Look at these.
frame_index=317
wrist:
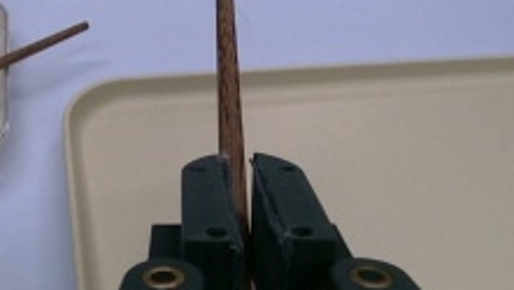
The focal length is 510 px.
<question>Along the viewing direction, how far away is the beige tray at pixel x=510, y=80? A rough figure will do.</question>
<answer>34cm</answer>
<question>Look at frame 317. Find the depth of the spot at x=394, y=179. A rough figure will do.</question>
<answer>25cm</answer>
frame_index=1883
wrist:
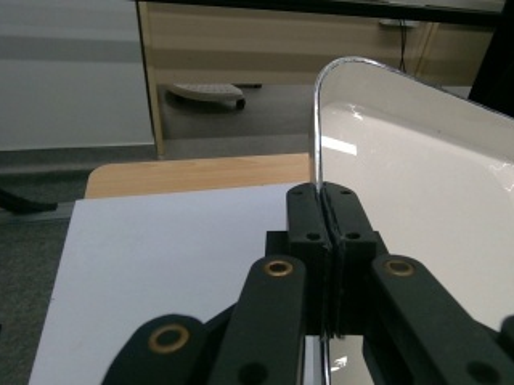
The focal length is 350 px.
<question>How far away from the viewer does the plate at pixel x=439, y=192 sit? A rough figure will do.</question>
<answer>20cm</answer>
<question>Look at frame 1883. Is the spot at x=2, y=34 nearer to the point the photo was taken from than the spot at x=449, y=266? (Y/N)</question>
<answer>N</answer>
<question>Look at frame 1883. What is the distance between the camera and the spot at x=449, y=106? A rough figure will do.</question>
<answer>22cm</answer>
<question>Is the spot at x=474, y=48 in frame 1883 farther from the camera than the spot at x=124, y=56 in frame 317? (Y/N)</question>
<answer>Y</answer>
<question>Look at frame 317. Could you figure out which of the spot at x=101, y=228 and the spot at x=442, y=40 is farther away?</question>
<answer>the spot at x=442, y=40</answer>
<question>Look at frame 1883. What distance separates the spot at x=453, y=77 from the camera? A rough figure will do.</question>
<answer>160cm</answer>
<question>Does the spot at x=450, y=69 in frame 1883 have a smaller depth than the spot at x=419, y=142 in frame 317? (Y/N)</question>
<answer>N</answer>
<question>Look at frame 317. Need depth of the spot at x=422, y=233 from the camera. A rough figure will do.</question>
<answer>23cm</answer>
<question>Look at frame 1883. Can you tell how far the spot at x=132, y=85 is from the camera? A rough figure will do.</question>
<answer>129cm</answer>
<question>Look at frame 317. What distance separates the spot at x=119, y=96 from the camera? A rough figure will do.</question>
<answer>25cm</answer>
